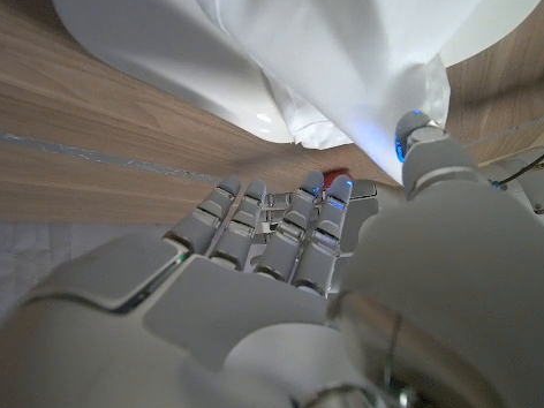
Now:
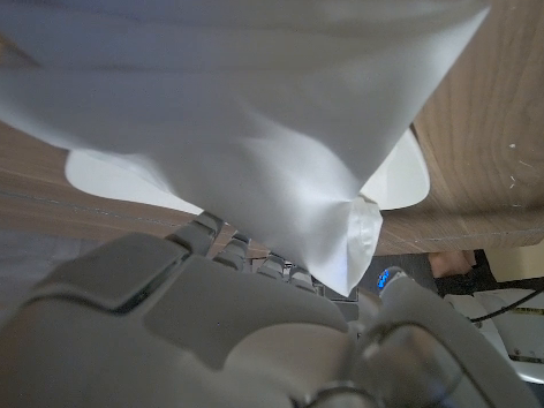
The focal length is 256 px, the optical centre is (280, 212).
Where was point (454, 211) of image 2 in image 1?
[491, 93]
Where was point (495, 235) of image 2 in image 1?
[502, 135]
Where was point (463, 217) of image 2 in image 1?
[495, 101]
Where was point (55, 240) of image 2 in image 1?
[15, 226]
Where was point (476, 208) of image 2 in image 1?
[518, 78]
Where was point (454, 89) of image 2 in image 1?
out of view
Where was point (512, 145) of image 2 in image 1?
out of view
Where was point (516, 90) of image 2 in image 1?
out of view
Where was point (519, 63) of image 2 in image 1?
out of view
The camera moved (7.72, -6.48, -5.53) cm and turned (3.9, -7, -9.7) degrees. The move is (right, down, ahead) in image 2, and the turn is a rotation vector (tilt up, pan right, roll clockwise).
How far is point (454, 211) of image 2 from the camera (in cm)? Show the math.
Same point in image 1: (491, 93)
Lens distortion: small, but non-square pixels can throw off triangulation
Depth by eye ≈ 32.6 cm
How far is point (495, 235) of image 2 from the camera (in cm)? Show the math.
Same point in image 1: (502, 135)
Lens distortion: small, but non-square pixels can throw off triangulation
Depth by eye ≈ 47.6 cm
